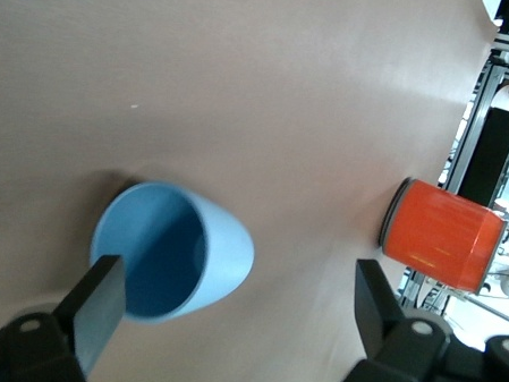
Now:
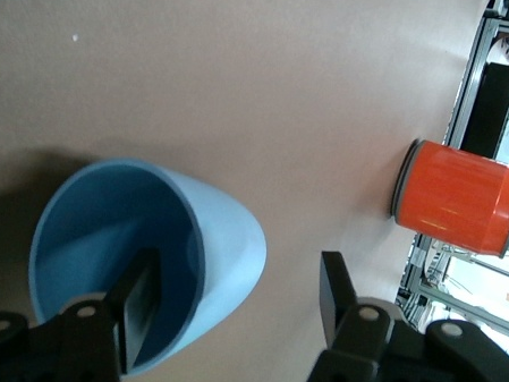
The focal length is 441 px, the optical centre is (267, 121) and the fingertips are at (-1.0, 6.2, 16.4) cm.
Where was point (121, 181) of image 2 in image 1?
[157, 197]
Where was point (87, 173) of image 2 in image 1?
[134, 191]
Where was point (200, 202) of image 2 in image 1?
[210, 217]
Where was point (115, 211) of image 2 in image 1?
[151, 217]
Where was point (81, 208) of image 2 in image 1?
[128, 214]
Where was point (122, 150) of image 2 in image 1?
[159, 175]
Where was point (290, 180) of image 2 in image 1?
[282, 207]
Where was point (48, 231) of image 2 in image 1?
[105, 229]
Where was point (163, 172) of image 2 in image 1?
[186, 193]
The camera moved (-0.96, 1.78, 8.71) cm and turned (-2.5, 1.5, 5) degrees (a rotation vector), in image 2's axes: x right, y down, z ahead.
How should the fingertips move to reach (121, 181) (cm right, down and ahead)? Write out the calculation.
In image 1: (157, 197)
Lens distortion: small
Without the rotation = (157, 197) rotated by (2.5, -1.5, -5) degrees = (152, 188)
Parallax in x = 152 − 121 = 31 px
Pixels from centre = 152 − 267 = -115 px
Depth = (focal length × move right − pixels from centre × move ahead) ÷ parallax = (441 × (-0.96) − (-115) × 8.71) ÷ 31 = (-423.36 − (-1001.65)) ÷ 31 = 578.29 ÷ 31 = 18.7 cm
Right of the camera = (x − centre x) × depth ÷ focal length = (121 − 267) × 18.7 ÷ 441 = -6.2 cm
Down from the camera = (y − centre y) × depth ÷ focal length = (181 − 121) × 18.7 ÷ 441 = 2.5 cm
Offset = (right, down, depth) − fingertips = (-6.2, 2.5, 18.7) − (-1.0, 6.2, 16.4) = (-5.2, -3.7, 2.3) cm
Is that point where the fingertips would close? no
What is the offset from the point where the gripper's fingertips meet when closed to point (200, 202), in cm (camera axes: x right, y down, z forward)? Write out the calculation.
In image 1: (210, 217)
Lens distortion: small
Without the rotation = (210, 217) rotated by (2.5, -1.5, -5) degrees = (207, 202)
Parallax in x = 207 − 200 = 7 px, too small to triangulate
Estimated depth ≈ 15.2 cm
Right of the camera = (x − centre x) × depth ÷ focal length = (200 − 267) × 15.2 ÷ 441 = -2.3 cm
Down from the camera = (y − centre y) × depth ÷ focal length = (202 − 121) × 15.2 ÷ 441 = 2.8 cm
Offset = (right, down, depth) − fingertips = (-2.3, 2.8, 15.2) − (-1.0, 6.2, 16.4) = (-1.3, -3.4, -1.2) cm
Is that point where the fingertips would close? no
